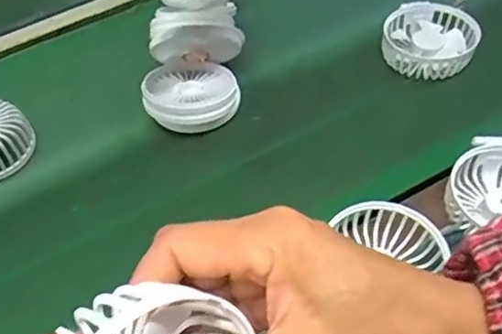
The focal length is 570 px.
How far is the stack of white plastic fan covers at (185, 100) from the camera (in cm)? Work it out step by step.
Edges: (142, 96), (240, 96)
Physical size ≈ 9.7 cm
Size in the image = 240 - 142 = 98 px
Depth = focal length * physical size / size in the image = 570 * 9.7 / 98 = 56.4 cm
